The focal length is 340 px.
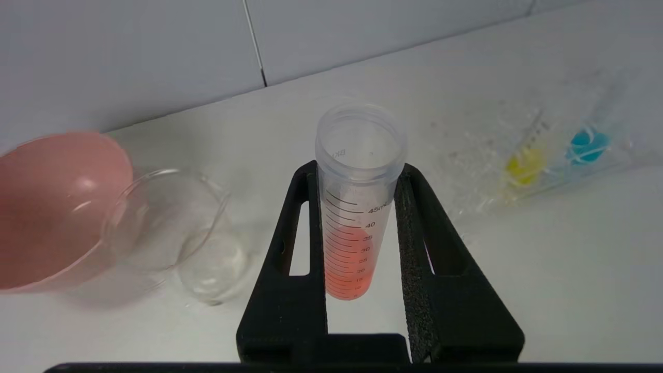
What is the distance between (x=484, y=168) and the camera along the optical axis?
1.184 ft

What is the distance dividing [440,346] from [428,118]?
1.211 ft

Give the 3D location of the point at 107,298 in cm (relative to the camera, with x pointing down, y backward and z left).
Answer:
(10.9, -31.5, 21.0)

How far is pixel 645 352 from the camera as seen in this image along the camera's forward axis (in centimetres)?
27.4

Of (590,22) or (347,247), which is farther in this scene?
(590,22)

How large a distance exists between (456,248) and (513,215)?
0.974 ft

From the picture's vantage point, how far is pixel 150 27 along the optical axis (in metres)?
0.328

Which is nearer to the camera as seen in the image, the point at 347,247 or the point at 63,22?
the point at 347,247

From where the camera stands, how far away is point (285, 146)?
39.1cm

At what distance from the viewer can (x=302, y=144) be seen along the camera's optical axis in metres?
0.391

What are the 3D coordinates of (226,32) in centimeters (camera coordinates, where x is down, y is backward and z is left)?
(-16.4, -36.0, 11.0)

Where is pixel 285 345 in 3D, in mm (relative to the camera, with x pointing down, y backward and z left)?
(32, -65, 8)

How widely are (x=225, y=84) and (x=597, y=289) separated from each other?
1.464ft

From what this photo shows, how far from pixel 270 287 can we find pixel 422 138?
343 mm

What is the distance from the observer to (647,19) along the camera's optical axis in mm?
474

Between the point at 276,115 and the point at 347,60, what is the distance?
12.7 cm

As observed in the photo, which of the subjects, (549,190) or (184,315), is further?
(549,190)

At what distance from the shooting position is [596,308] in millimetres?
291

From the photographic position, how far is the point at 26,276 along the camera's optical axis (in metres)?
0.294

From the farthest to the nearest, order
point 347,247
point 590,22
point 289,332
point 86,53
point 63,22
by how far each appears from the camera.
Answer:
point 590,22 > point 86,53 > point 63,22 > point 347,247 > point 289,332

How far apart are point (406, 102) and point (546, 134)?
0.535ft

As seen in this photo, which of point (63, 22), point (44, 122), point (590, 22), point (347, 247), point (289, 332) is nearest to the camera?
point (289, 332)

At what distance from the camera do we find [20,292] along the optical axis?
0.243 meters
